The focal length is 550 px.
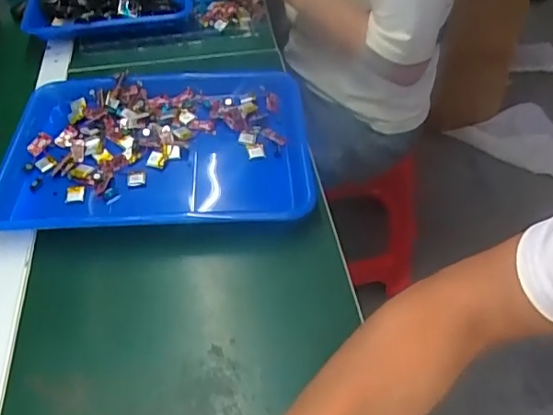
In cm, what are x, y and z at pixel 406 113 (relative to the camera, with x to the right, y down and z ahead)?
(21.9, -16.0, 94.5)

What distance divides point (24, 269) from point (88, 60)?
0.378m

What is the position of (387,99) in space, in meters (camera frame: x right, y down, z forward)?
(0.182, -0.178, 0.912)

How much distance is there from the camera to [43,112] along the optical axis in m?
0.683

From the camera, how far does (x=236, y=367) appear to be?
447mm

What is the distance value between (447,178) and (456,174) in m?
0.028

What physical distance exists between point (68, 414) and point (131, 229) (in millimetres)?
172

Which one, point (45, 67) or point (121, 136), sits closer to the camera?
point (121, 136)

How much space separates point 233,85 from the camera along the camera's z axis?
68.7 cm

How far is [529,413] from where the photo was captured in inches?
43.70

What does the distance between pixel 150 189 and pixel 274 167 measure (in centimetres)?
13.7

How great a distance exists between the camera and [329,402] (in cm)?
37.5

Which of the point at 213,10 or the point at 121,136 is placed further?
the point at 213,10

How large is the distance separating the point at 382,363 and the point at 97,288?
0.876ft

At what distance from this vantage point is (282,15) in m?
0.909

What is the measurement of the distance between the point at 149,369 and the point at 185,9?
570 millimetres

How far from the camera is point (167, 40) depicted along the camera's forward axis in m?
0.786

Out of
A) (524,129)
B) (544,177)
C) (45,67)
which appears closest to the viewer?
(45,67)

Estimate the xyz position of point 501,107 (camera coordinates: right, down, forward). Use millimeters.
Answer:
(706, -318, 1775)

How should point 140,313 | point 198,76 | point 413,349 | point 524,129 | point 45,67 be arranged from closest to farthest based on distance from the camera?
point 413,349 → point 140,313 → point 198,76 → point 45,67 → point 524,129

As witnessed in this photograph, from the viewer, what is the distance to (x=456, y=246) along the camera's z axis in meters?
1.455

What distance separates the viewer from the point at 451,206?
1414 mm

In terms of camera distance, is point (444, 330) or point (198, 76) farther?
point (198, 76)
